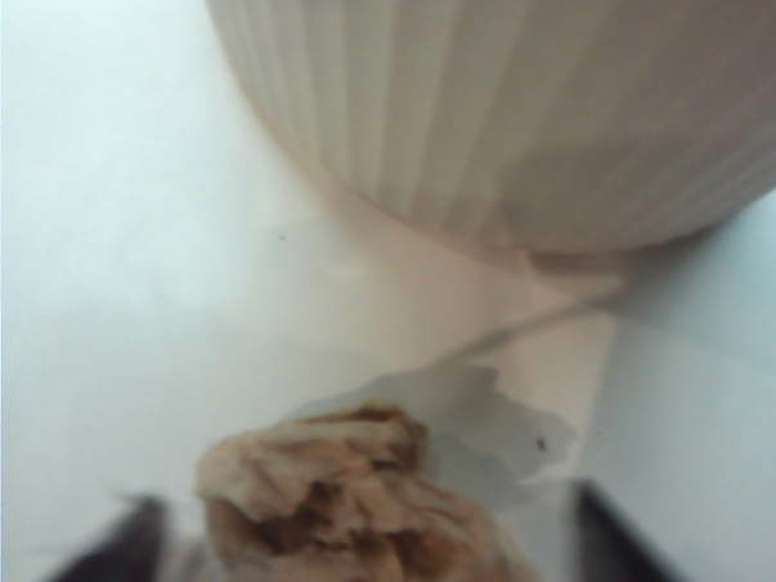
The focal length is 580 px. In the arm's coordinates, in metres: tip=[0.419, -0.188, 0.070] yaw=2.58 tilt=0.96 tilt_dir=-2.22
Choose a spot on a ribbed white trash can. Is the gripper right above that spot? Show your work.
Ribbed white trash can: at (545, 106)
Spot straight below the gripper: (365, 508)
Offset right in the image ≈ 0.021 m
Offset up in the image ≈ 0.056 m
Image right, in the arm's axes = (cos(yaw), sin(yaw)) = (cos(2.58), sin(2.58)) = (-0.846, 0.533)
Image up, in the arm's axes = (-sin(yaw), cos(yaw)) = (-0.533, -0.846)
Move = offset right × image right + offset up × image up = 0.021 × (-0.846, 0.533) + 0.056 × (-0.533, -0.846) = (-0.048, -0.036) m
Target = tip + move = (0.419, -0.188) + (-0.048, -0.036) = (0.371, -0.224) m
Length of the move = √((-0.048)² + (-0.036)²) = 0.060 m
Lined up (within 0.02 m)? 0.060 ≥ 0.02, so no
